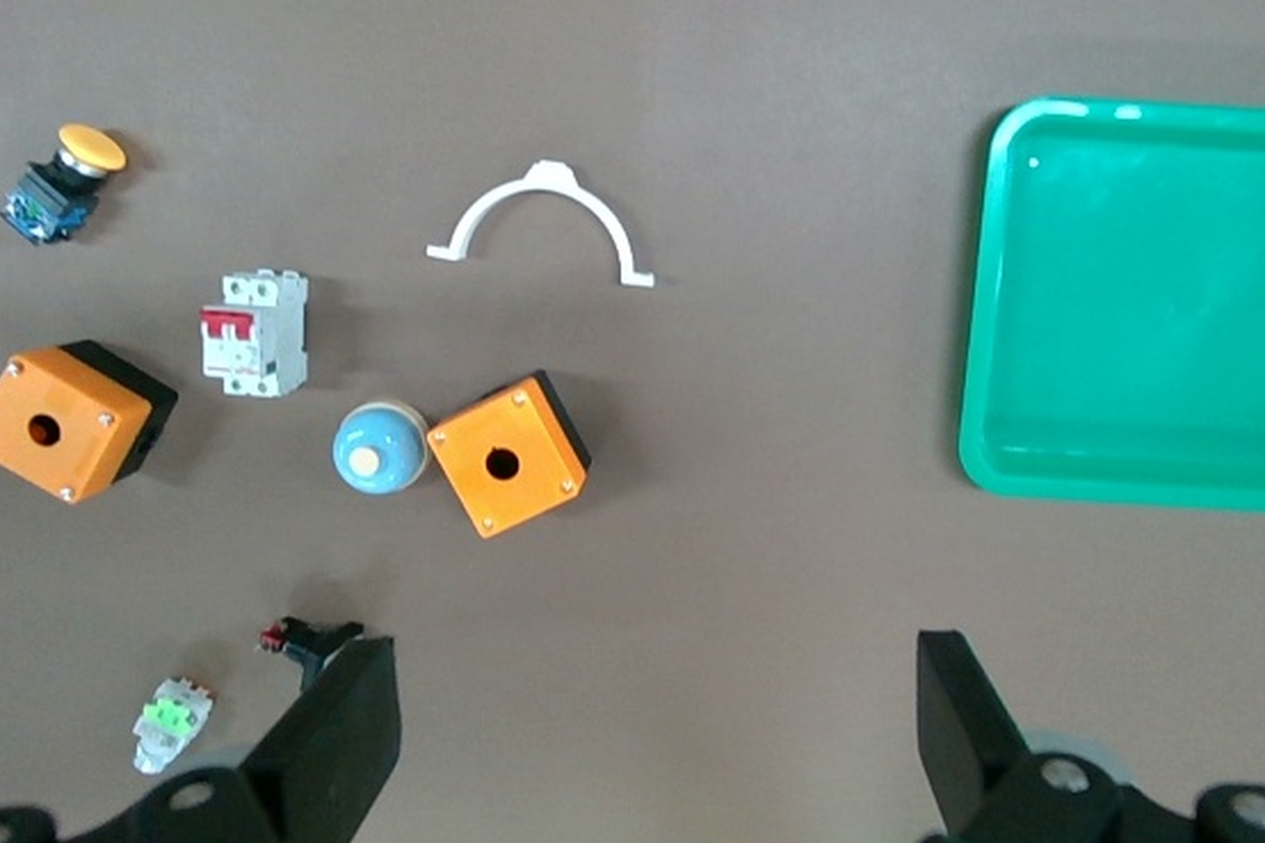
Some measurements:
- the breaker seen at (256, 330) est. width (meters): 0.063
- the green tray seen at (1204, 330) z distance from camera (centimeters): 59.9
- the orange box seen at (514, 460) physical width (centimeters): 8.3
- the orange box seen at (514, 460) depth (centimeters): 56.7
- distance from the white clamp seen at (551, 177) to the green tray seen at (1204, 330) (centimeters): 45.3
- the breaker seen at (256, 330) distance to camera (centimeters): 55.1
